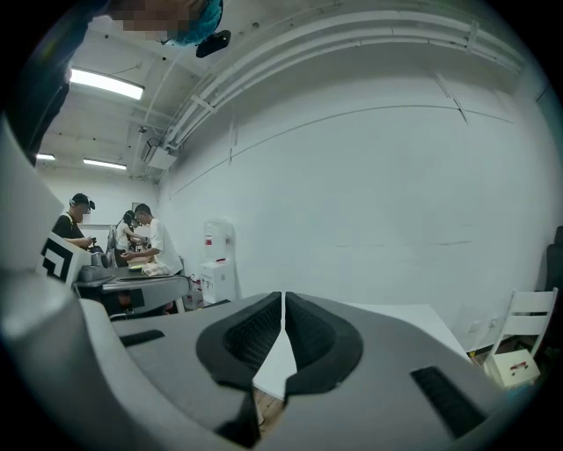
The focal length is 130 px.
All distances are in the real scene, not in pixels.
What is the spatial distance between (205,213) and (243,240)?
891 mm

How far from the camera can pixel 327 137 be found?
0.931 m

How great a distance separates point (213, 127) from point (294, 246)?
241.7cm

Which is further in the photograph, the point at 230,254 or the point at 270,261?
the point at 230,254

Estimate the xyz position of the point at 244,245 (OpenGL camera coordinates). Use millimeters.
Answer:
(-402, -201, -1358)

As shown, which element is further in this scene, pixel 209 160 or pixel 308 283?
pixel 209 160

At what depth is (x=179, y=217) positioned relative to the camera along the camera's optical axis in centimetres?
234.7

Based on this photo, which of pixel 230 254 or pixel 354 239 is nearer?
pixel 354 239

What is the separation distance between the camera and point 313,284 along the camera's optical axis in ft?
3.221

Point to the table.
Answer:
(413,318)

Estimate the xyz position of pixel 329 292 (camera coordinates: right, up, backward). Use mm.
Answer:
(349, -498, -917)

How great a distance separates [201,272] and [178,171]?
107.86 inches

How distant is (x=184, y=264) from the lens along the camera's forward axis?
223.5cm

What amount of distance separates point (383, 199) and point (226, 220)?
150.8cm

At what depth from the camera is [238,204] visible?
1.415 m

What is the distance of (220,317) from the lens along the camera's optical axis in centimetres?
6.0

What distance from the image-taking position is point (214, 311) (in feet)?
0.216

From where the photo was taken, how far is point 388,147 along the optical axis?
71.0 centimetres
